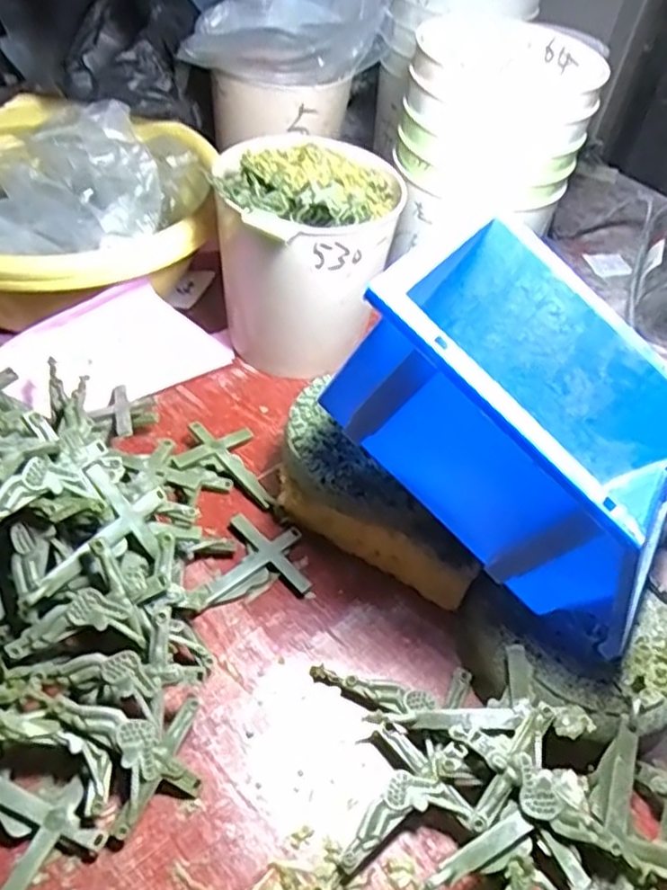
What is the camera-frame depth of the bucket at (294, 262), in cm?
45.2
